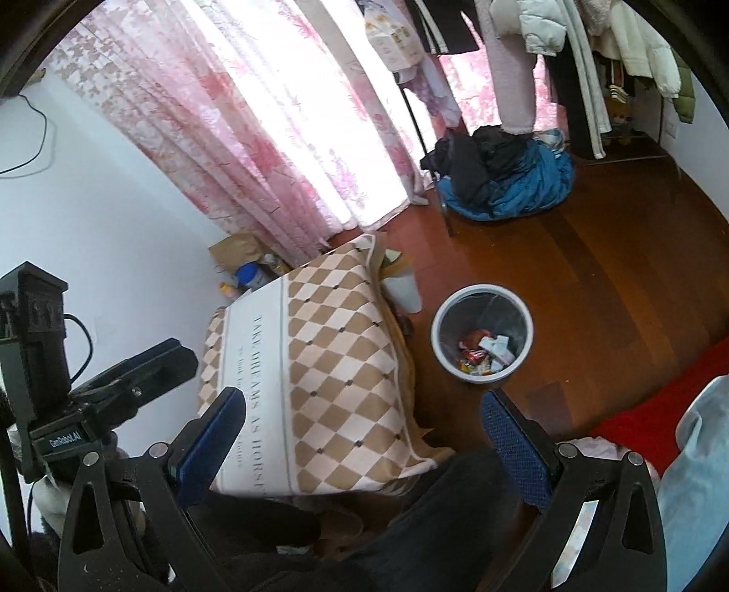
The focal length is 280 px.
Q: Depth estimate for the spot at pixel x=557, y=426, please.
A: around 630 millimetres
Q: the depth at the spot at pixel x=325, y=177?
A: around 1162 millimetres
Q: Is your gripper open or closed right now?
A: It's open.
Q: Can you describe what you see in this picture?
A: I'm looking down into a room with a reddish-brown wooden floor, where a table with a tan and white checked cloth stands by pink floral curtains, near a round bin with rubbish in it and a rack of hanging clothes.
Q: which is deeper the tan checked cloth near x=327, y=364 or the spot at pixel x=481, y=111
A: the spot at pixel x=481, y=111
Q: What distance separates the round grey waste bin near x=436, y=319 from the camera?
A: around 689 millimetres
